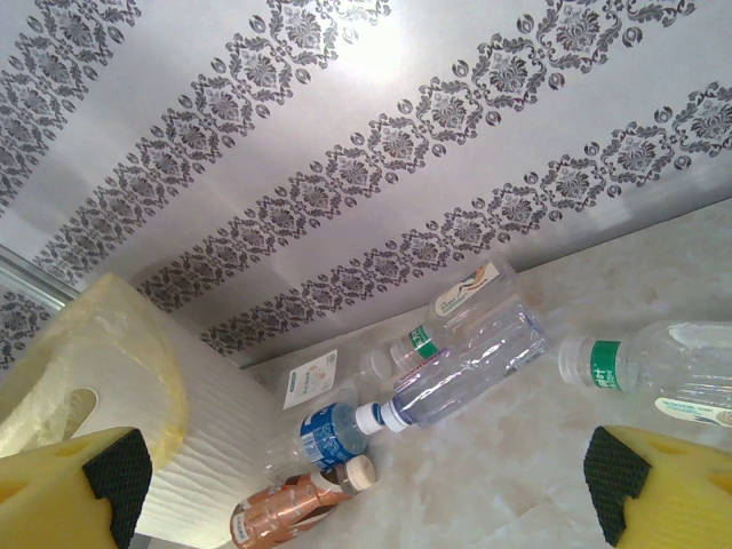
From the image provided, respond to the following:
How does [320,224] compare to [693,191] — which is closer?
[693,191]

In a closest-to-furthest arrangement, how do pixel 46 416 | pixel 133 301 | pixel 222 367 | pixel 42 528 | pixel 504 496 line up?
1. pixel 42 528
2. pixel 504 496
3. pixel 46 416
4. pixel 133 301
5. pixel 222 367

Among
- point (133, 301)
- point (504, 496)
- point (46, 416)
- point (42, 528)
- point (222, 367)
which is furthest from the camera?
point (222, 367)

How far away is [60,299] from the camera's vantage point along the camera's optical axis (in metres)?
0.74

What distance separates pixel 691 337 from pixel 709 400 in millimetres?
50

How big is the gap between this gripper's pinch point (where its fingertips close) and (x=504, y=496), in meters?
0.33

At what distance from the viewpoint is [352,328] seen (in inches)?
27.29

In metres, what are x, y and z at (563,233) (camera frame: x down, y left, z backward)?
(-0.050, -0.215, -0.489)

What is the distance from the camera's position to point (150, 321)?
1.633ft

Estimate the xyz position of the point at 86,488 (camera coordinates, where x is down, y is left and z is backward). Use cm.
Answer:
(3.5, 4.7, -7.5)

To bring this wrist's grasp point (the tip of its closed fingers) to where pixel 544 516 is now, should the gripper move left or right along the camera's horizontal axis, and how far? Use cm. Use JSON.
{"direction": "right", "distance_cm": 13.6}

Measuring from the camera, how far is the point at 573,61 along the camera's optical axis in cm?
36.4

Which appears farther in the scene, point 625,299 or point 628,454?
point 625,299

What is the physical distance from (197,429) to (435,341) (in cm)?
28.3

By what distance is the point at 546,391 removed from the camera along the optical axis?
0.41 m

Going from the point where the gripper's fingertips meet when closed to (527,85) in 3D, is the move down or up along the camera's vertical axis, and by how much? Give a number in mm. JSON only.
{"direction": "up", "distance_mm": 202}

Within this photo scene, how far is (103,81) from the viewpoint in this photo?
0.46 m

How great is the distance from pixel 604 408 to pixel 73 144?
62.0 centimetres

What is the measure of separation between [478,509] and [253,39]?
45.4cm

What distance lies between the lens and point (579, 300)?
0.44 m

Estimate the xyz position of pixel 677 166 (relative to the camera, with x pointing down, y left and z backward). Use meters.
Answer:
(-0.104, -0.287, -0.410)

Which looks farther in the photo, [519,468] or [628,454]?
[519,468]

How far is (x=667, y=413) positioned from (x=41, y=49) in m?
0.64

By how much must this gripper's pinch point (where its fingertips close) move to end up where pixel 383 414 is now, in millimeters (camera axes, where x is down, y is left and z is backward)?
(104, -17, -370)

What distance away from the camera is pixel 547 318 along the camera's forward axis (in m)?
0.45

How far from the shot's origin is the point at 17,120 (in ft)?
1.68

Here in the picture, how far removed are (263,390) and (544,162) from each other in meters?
0.46
